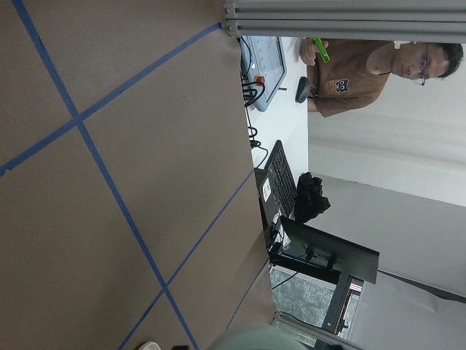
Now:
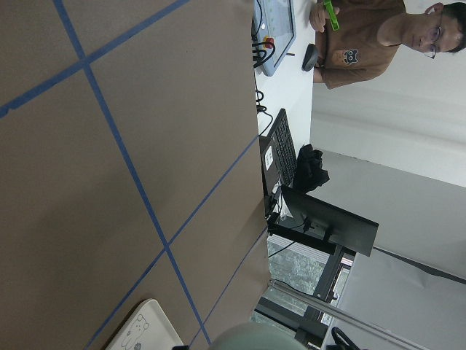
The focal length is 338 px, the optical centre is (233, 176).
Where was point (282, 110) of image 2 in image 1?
[278, 142]
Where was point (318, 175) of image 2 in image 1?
[319, 202]
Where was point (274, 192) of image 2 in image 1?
[274, 222]
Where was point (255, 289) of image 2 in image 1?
[261, 322]
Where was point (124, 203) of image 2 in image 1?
[120, 249]
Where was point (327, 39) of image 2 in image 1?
[318, 70]
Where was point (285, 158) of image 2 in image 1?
[284, 188]
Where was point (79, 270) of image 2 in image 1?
[76, 318]
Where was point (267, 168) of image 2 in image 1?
[265, 199]
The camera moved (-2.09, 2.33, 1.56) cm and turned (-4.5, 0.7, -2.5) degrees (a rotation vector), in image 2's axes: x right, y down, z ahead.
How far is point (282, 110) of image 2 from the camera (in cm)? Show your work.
Same point in image 1: (278, 142)
Lens distortion: small
Without the rotation = (278, 142) rotated by (4.5, -0.7, 2.5) degrees = (276, 117)
Disparity in y = 117 − 110 = 7 px, too small to triangulate
Depth by eye ≈ 125.3 cm
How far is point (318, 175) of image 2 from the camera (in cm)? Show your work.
Same point in image 1: (319, 202)
Lens distortion: small
Without the rotation = (319, 202) rotated by (4.5, -0.7, 2.5) degrees = (314, 179)
Disparity in x = 314 − 318 = -4 px, too small to triangulate
Depth by eye ≈ 161.3 cm
